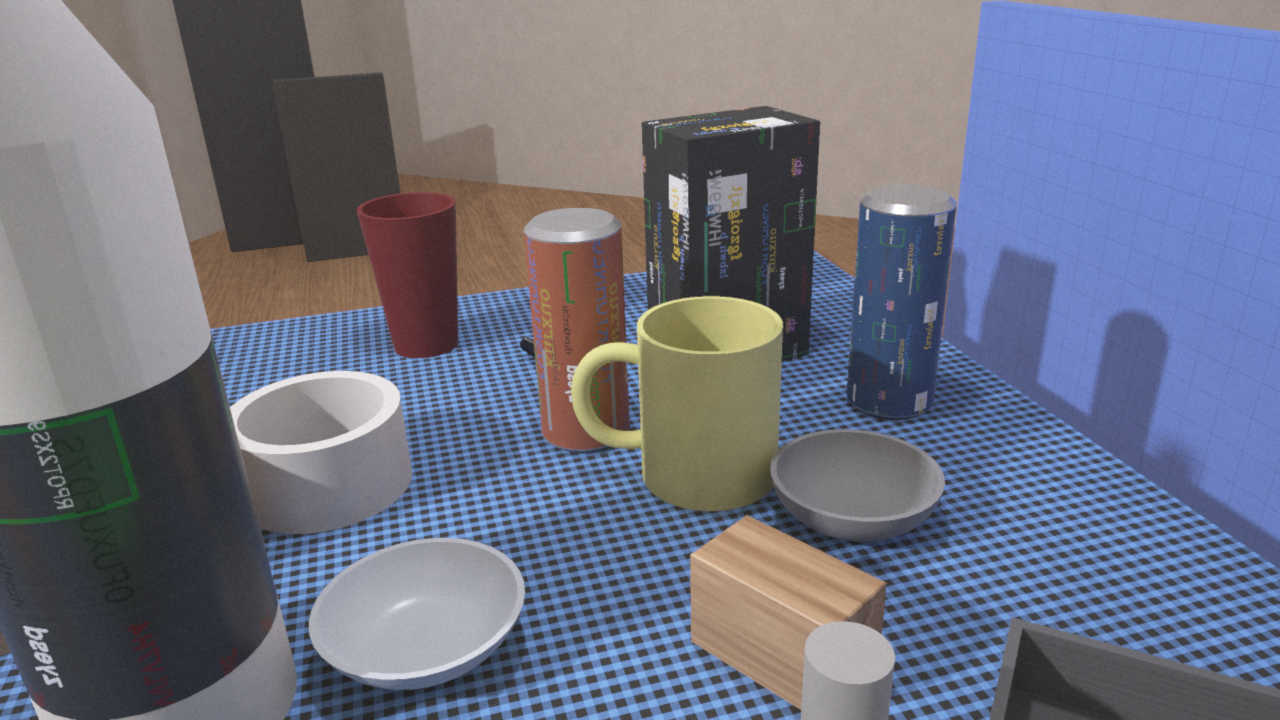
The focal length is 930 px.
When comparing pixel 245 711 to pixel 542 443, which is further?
pixel 542 443

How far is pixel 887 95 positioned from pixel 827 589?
3397mm

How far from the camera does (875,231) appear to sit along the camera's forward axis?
52.1 cm

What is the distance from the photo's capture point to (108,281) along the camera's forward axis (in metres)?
0.270

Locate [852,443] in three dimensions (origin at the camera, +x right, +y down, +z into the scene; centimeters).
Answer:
(11.5, 4.5, 50.4)

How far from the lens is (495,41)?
4.086 m

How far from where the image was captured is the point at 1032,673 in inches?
14.14

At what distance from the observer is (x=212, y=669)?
1.081 feet

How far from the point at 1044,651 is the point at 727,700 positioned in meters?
0.122

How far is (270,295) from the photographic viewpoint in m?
3.139

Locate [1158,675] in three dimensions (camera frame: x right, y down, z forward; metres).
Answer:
(0.187, 0.114, 0.335)

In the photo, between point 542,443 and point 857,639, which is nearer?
point 857,639

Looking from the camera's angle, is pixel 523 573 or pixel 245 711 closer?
pixel 245 711

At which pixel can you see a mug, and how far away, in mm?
(698, 400), 459 mm

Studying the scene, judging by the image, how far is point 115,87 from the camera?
0.271 meters

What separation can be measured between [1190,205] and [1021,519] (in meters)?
0.308

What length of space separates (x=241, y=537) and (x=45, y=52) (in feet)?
0.554

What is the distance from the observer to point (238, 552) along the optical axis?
33.2 cm
